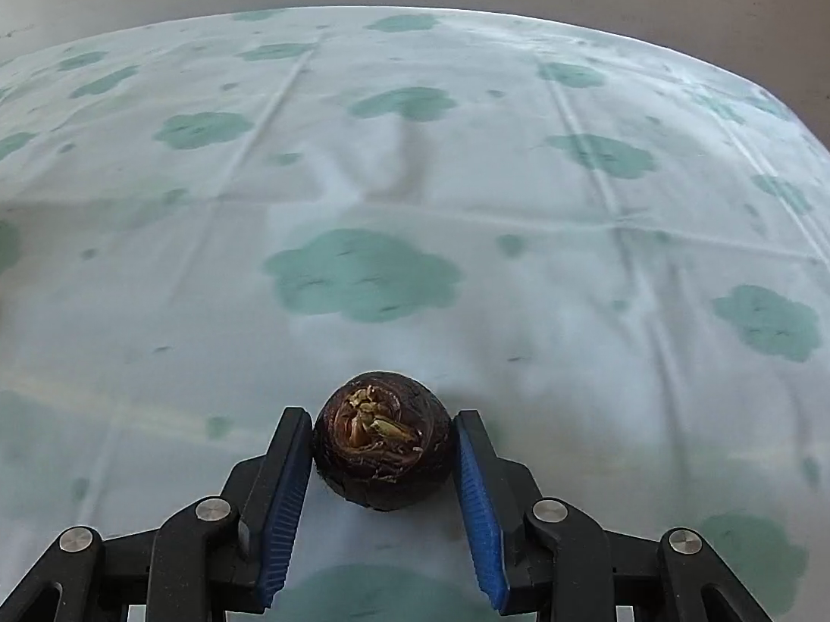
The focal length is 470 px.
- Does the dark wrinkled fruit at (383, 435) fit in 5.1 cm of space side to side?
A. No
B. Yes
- B.
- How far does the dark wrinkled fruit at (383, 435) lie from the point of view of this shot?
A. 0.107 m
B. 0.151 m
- A.
